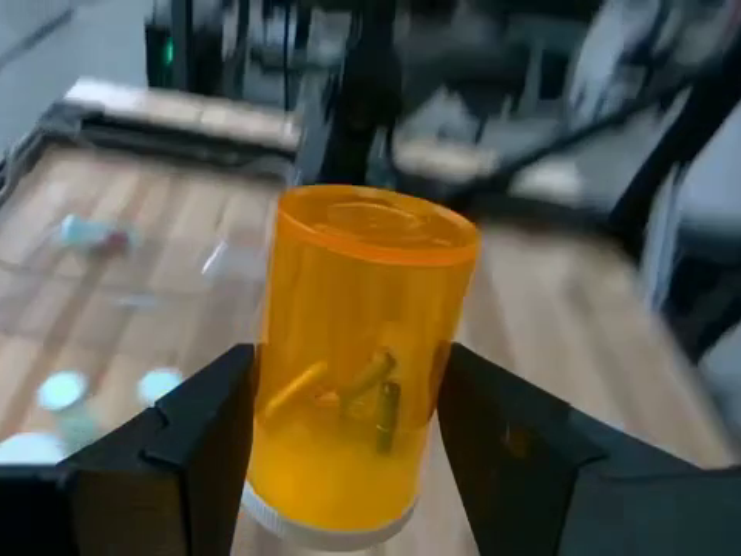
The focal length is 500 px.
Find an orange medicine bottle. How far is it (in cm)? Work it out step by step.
Location: (358, 355)
Opposite edges: (258, 353), (439, 384)
Size in the image = √((439 − 258)² + (384 − 353)²) = 184 px
Actual size ≈ 3.4 cm
Distance = focal length × actual size / size in the image = 500 × 3.4 / 184 = 9.2 cm
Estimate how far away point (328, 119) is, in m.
0.577
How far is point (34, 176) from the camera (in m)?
0.556
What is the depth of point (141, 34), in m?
3.075
